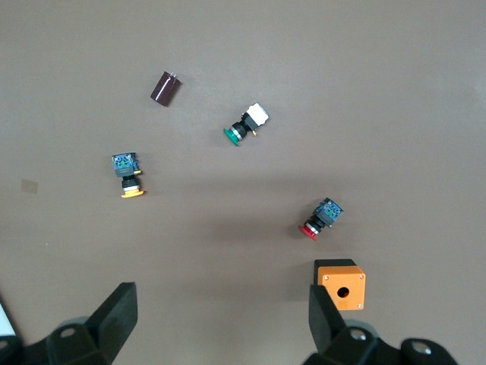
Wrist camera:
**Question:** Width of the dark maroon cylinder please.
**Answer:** Approx. 3.2 centimetres

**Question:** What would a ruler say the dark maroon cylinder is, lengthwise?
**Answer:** Approx. 5.1 centimetres

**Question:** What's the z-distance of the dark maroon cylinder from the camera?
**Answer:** Approx. 49.5 centimetres

